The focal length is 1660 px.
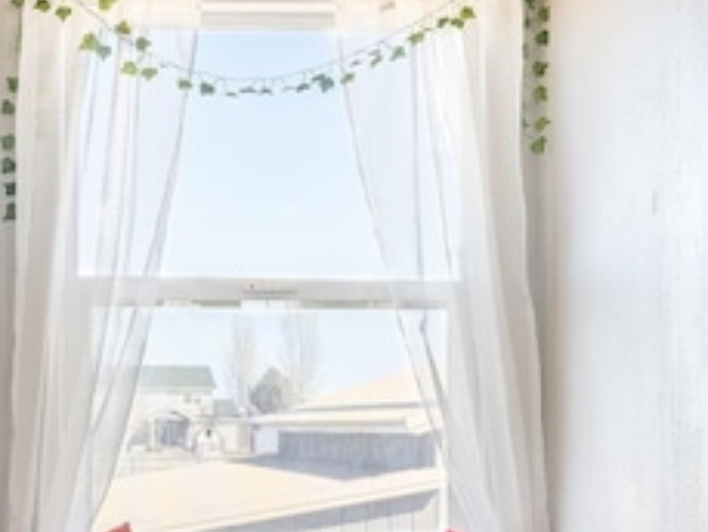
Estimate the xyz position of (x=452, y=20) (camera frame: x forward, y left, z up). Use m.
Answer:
(3.87, -0.22, 0.56)

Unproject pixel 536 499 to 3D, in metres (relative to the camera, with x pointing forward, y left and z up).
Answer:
(3.78, -0.41, -0.53)

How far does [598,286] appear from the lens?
3.32 m

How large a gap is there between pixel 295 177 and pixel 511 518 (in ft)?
3.11

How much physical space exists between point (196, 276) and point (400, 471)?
2.20ft

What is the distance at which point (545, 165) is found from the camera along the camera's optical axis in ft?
12.8

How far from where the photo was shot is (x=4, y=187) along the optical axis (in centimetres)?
382

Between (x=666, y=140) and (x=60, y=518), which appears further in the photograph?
(x=60, y=518)

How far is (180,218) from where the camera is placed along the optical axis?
395 cm

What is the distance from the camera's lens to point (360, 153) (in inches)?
153

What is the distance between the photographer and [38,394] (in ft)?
12.3

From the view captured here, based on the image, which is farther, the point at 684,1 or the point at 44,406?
the point at 44,406

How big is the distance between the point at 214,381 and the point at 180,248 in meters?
0.33

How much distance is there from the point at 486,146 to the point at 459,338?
0.44m

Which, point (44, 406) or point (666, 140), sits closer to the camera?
point (666, 140)

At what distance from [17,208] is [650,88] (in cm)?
158

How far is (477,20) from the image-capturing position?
12.8 ft

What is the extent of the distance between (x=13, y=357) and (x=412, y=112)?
42.4 inches

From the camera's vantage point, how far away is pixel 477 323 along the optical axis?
12.5ft

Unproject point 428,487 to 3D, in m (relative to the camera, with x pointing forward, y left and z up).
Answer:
(3.93, -0.18, -0.52)

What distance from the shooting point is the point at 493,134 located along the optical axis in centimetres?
386
